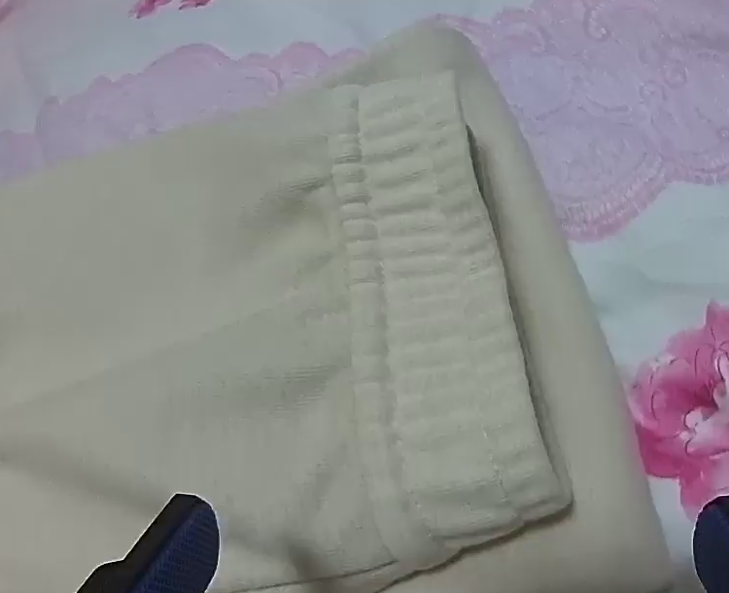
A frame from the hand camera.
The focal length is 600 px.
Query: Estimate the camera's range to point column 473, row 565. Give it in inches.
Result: Looks like 5.7 in.
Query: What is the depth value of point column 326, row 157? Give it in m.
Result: Around 0.196 m.
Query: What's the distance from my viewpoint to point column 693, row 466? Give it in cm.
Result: Maybe 15.2 cm.
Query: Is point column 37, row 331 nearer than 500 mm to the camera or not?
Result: Yes.
